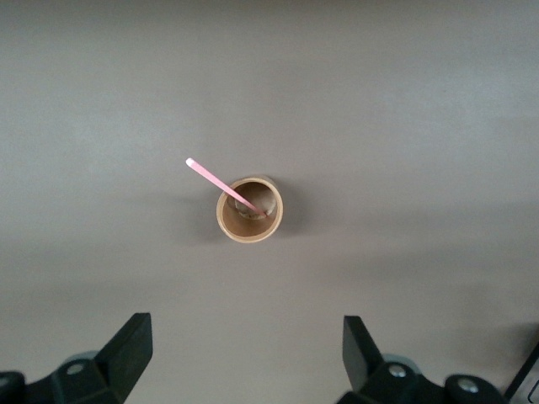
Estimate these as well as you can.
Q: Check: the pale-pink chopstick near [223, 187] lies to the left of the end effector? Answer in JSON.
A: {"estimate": true}
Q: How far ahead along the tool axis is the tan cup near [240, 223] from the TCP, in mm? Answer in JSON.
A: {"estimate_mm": 305}
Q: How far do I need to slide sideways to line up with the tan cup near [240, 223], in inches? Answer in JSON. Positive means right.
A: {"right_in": -1.2}
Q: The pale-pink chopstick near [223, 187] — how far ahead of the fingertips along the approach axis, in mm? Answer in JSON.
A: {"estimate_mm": 223}
